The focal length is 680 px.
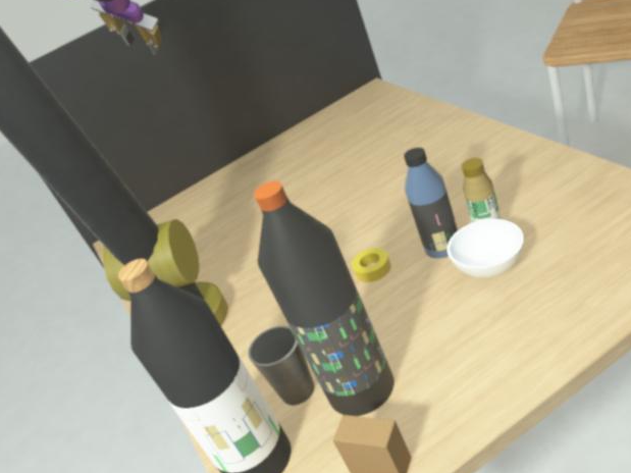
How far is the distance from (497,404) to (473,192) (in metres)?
0.309

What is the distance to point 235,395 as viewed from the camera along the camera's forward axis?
717 millimetres

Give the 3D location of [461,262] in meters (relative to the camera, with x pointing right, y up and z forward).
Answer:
(0.205, -0.037, 0.950)

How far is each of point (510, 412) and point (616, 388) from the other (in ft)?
3.201

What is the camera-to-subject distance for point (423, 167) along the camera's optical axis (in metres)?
0.923

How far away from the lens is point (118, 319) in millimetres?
2528

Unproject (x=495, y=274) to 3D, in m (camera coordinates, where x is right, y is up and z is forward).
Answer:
(0.241, -0.051, 0.900)

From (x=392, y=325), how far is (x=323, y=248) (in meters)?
0.266

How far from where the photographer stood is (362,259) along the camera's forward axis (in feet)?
3.385

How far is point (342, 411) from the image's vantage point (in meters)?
0.824

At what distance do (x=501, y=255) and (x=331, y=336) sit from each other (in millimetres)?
330

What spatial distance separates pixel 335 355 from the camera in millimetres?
758

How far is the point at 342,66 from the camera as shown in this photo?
1.528 metres

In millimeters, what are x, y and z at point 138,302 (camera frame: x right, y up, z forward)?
(-171, -63, 654)

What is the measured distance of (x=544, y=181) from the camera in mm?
1052

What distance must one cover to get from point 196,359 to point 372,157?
0.720 meters

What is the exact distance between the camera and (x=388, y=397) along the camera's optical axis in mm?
824
